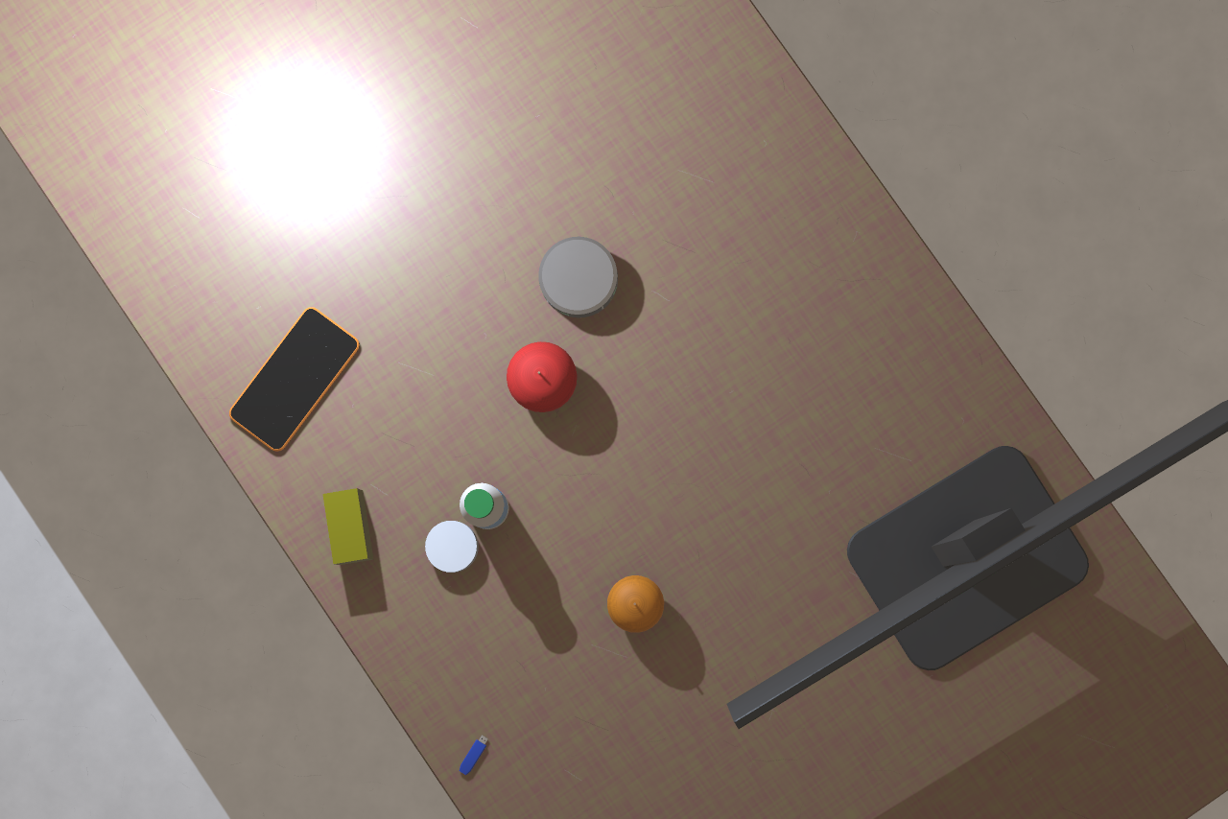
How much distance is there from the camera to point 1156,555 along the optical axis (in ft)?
9.906

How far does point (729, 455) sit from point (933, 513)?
0.228 m

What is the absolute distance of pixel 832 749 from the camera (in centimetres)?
234.8

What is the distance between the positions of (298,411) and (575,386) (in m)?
0.305

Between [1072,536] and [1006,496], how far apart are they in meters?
0.081

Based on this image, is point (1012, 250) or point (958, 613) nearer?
point (958, 613)

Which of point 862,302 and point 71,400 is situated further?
point 71,400

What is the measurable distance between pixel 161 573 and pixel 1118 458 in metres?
1.335

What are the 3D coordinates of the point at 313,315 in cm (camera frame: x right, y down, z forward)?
(-32.8, -10.3, 240.2)

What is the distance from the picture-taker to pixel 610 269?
236.8 cm

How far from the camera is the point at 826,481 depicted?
7.790 feet

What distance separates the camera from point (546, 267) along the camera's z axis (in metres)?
2.371

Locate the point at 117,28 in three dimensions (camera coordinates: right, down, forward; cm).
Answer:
(-55.2, -42.4, 244.8)

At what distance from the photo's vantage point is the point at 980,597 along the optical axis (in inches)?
92.41

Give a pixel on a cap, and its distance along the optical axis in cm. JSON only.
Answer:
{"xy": [451, 546], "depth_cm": 236.2}

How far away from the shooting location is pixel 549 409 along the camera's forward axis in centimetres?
234.7

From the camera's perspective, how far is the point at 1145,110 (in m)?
3.077

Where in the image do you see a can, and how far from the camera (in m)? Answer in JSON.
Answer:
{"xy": [578, 276], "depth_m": 2.369}
